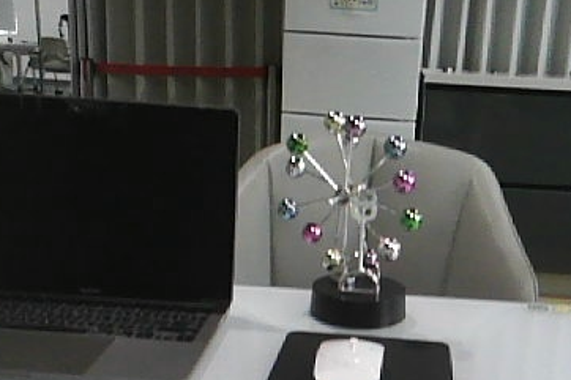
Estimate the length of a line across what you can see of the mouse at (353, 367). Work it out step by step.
True span: about 5.5 cm
Opposite edges: (314, 367), (380, 367)
Span in pixels = 380 - 314 = 66 px
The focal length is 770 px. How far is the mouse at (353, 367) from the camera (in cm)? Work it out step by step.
Depth = focal length * true span / span in pixels = 770 * 5.5 / 66 = 64.2 cm
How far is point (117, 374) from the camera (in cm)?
64.5
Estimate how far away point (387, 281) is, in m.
0.872
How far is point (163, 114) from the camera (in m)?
0.805
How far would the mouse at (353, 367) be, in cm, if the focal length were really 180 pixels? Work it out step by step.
Depth = focal length * true span / span in pixels = 180 * 5.5 / 66 = 15.0 cm
